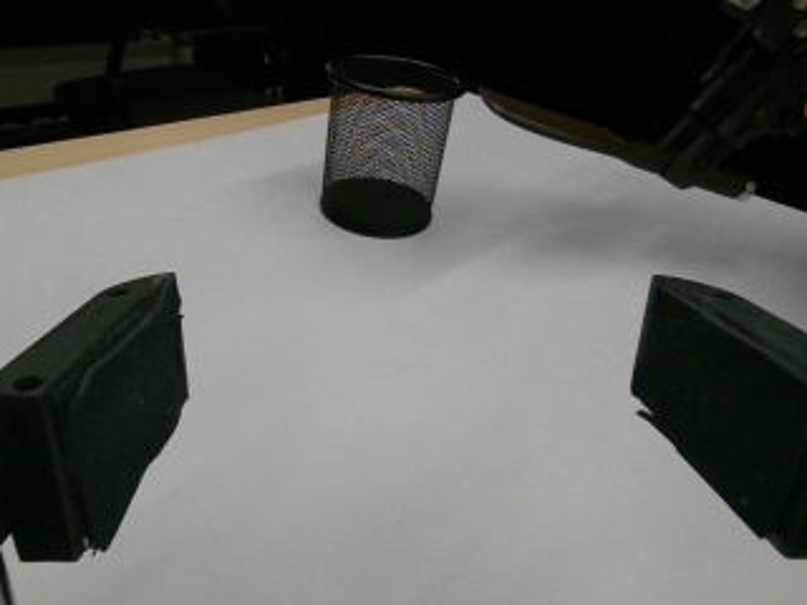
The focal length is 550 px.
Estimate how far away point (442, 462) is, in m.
0.23
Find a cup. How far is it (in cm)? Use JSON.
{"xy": [384, 144], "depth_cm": 33.6}
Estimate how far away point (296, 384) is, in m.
0.26
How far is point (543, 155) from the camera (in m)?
0.56
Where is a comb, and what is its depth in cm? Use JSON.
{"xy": [573, 129], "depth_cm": 36.6}
